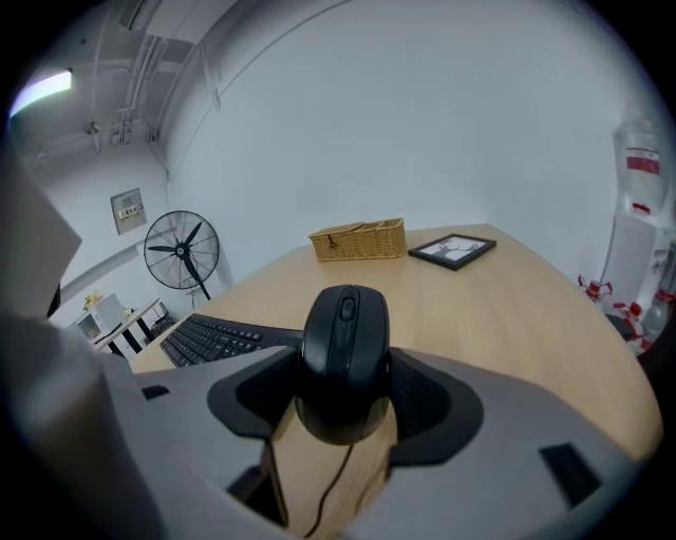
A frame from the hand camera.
Query: Which of the two, pixel (346, 271) or pixel (306, 262), is further from the camera? Tell me briefly.
Result: Pixel (306, 262) lies farther out.
Query: Guess how far pixel (204, 273) is from the lens. (in cm) Tell me briefly.
Result: It's 133.3 cm away.
Query: From where this photo was taken, how far away is the mouse? (in cm) Tell me briefly.
Result: 9.0 cm from the camera.
Query: So how far away from us is the keyboard in this picture? (in cm) Tell me briefly.
Result: Estimated at 22.4 cm.
